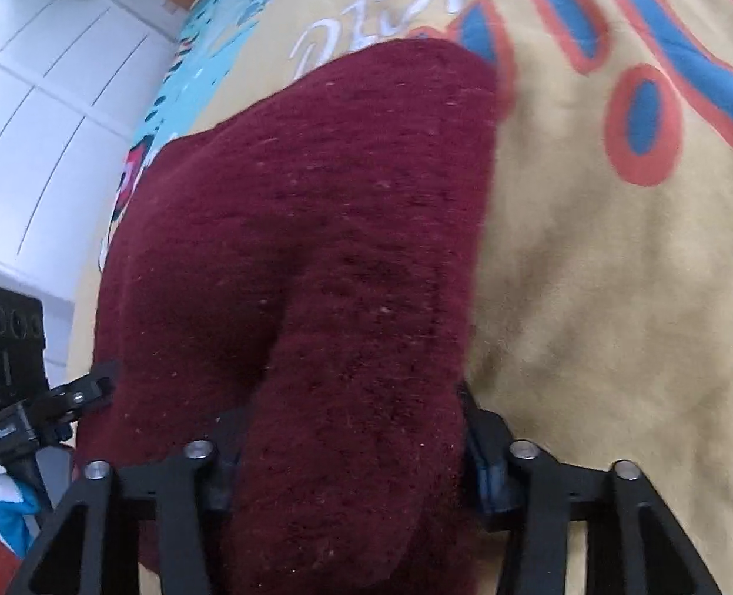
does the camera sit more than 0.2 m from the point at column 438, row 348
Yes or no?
No

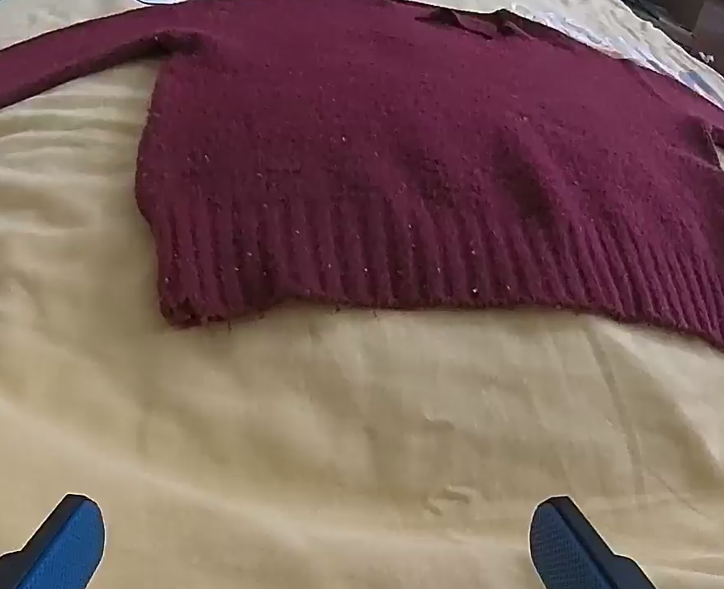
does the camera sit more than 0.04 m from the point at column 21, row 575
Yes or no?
Yes

